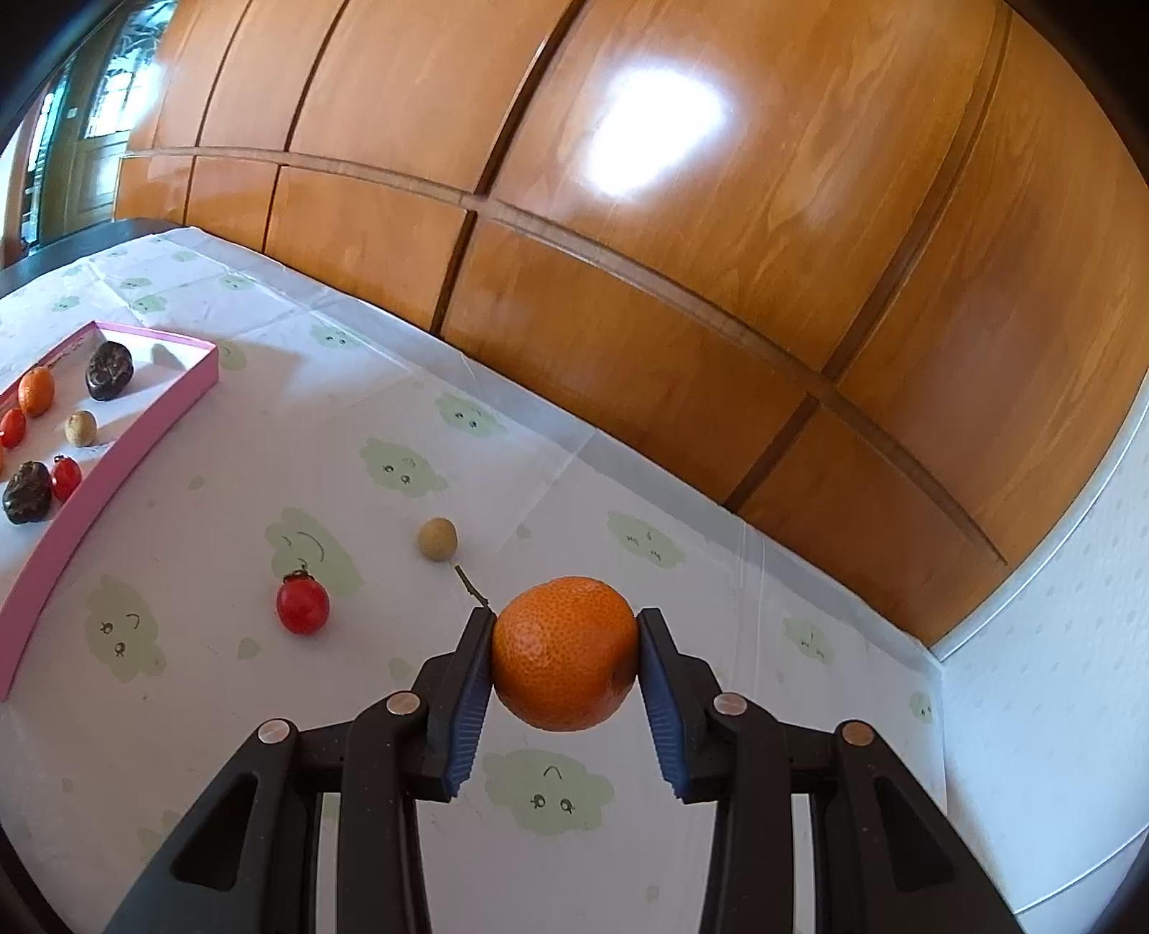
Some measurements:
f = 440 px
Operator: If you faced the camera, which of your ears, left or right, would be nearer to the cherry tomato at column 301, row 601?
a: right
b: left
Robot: a
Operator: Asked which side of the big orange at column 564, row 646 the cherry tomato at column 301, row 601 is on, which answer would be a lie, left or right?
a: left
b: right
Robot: b
